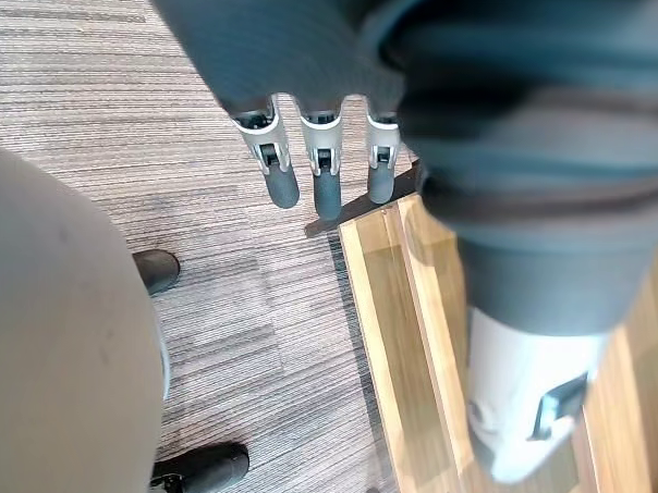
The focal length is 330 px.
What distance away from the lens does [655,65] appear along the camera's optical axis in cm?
3.7

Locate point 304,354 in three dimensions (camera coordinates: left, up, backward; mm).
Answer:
(42, -189, -573)

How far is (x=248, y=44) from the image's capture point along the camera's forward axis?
7.0 centimetres

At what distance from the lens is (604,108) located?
40mm

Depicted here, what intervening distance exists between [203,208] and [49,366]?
422 millimetres

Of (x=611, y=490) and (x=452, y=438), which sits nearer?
(x=611, y=490)

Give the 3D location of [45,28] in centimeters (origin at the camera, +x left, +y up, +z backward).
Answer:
(38.7, 29.7, -47.2)

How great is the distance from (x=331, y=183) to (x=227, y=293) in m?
0.419

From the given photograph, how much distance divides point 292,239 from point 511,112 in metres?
0.545

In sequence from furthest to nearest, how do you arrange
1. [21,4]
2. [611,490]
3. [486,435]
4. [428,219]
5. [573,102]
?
[21,4] > [428,219] > [611,490] > [486,435] > [573,102]

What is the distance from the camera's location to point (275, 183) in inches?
6.23

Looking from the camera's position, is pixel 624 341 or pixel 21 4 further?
pixel 21 4

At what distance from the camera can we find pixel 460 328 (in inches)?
14.65

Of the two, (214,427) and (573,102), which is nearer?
(573,102)

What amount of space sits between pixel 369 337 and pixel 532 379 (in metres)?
0.482

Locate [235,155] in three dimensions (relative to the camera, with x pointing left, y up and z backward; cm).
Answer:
(15.3, 15.1, -55.8)

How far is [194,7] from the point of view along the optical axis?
0.204 feet

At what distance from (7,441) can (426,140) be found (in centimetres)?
15.5

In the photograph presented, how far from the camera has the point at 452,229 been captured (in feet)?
0.195

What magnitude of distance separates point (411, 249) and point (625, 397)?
0.707 ft

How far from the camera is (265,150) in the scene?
140mm

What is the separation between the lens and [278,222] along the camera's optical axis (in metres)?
0.576

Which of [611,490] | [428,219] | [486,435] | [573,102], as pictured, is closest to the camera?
[573,102]
